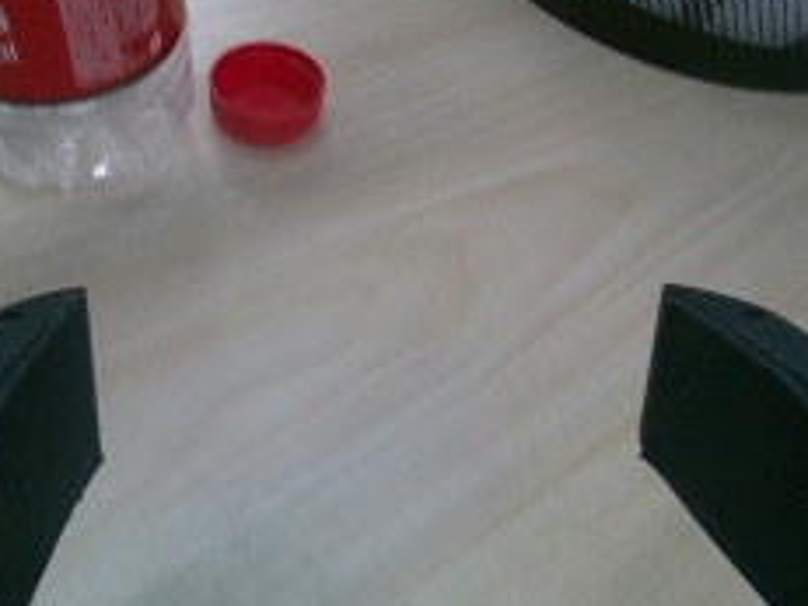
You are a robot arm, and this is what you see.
[request] I'm curious how wide the round red cap seen at (x=267, y=82) is. Use inches.
[reply] 1.3
[request] Give me the range from the camera to the round red cap seen at (x=267, y=82). Use inches.
[reply] 8.8
